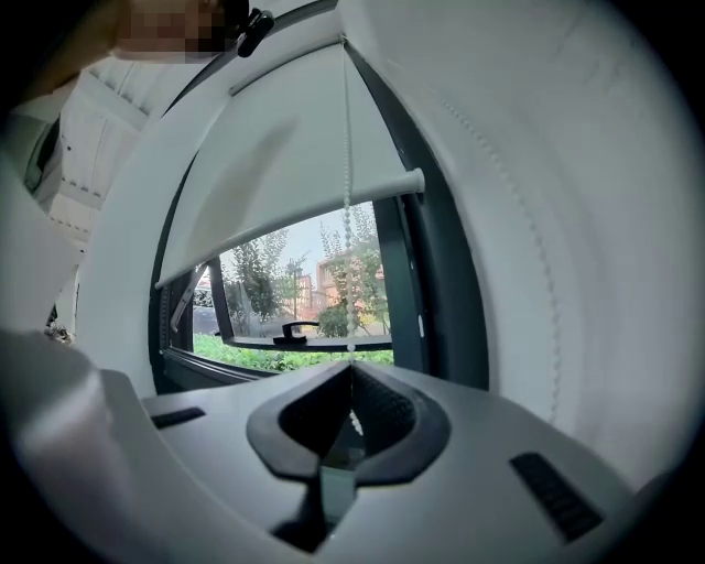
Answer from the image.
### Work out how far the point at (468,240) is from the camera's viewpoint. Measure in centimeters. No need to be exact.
around 13 centimeters

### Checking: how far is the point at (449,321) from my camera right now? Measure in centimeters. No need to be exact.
around 12 centimeters

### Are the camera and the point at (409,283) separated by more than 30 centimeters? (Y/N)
N

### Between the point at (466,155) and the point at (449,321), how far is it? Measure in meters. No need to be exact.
around 0.13 meters

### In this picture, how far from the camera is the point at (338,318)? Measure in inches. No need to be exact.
around 18 inches

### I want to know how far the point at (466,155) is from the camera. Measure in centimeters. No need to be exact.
around 10 centimeters

